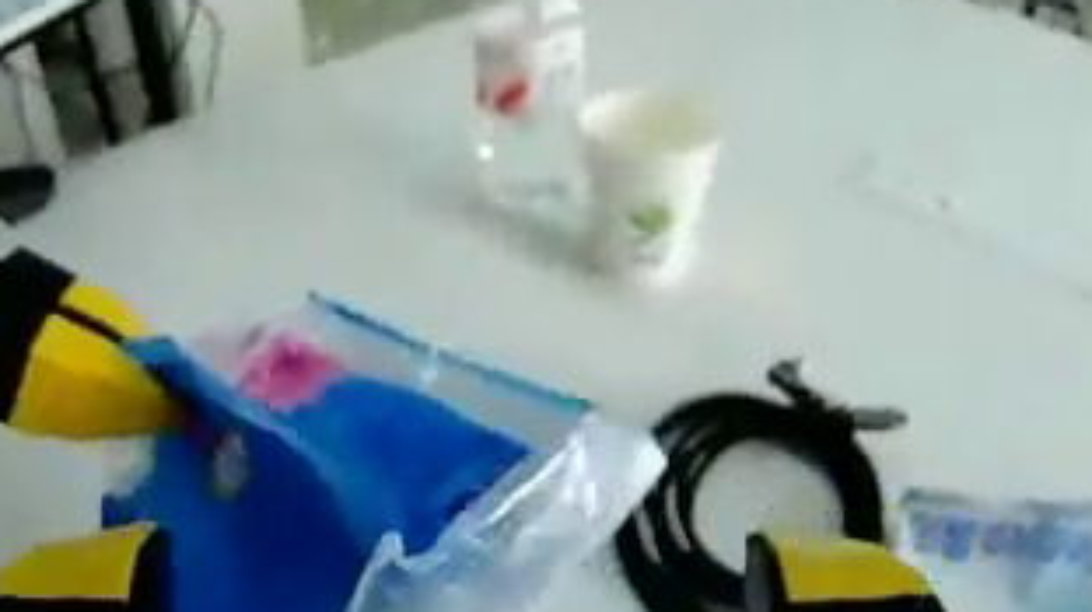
is the paper cup more than 10 cm across Answer: no
Which is it in the photo: is the paper cup up or down from the bottle? Answer: down
